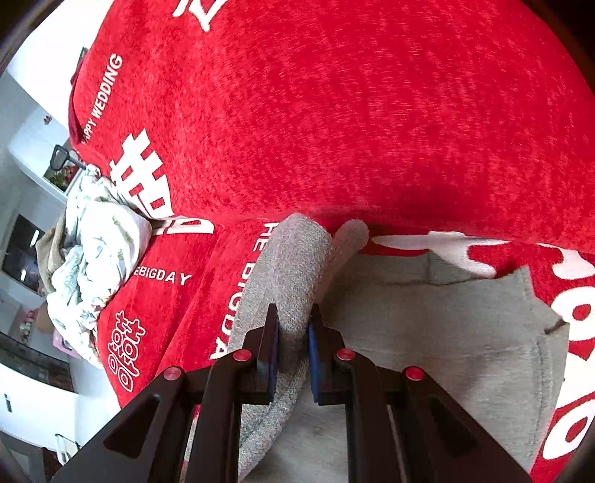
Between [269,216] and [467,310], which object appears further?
[269,216]

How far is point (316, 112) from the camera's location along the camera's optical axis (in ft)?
0.499

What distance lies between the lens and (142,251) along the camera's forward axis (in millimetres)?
522

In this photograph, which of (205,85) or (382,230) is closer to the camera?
(205,85)

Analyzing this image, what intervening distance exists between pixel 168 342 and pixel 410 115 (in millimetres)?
482

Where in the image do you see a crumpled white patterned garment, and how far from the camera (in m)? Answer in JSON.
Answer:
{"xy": [97, 253], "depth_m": 0.491}

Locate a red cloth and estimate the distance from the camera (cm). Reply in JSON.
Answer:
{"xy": [335, 112], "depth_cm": 14.6}

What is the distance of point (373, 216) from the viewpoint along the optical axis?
0.217m

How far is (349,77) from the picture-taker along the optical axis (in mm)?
121

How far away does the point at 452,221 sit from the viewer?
16.8 cm

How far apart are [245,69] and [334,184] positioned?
0.133 m

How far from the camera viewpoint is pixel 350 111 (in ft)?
0.458

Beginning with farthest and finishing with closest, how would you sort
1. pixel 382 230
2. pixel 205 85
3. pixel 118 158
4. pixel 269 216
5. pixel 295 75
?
pixel 118 158 > pixel 269 216 > pixel 382 230 > pixel 205 85 > pixel 295 75

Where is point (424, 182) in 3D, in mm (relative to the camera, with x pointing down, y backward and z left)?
(-55, -150, -103)

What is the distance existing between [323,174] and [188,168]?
0.692 ft

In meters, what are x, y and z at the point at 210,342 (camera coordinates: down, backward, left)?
(0.124, -0.289, 0.114)

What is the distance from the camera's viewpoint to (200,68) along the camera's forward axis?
0.566ft

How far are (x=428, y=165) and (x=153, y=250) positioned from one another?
61.1 centimetres

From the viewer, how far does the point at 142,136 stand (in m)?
0.323
